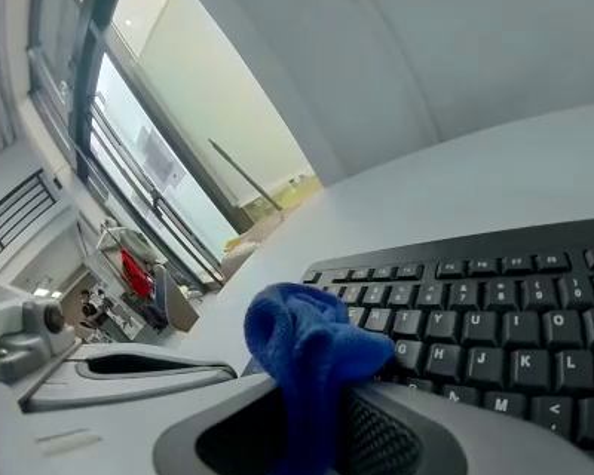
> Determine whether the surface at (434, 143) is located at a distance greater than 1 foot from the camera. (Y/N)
Y
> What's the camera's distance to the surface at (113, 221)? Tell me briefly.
Roughly 8.1 feet from the viewpoint.
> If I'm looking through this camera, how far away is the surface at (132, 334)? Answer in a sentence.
That's 11.3 feet.
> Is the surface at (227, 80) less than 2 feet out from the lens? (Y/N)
N
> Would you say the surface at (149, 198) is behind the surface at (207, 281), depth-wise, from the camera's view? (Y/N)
N
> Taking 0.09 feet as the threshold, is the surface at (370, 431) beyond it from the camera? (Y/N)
Y
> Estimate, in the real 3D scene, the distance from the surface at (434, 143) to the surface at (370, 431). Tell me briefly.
2.1 feet
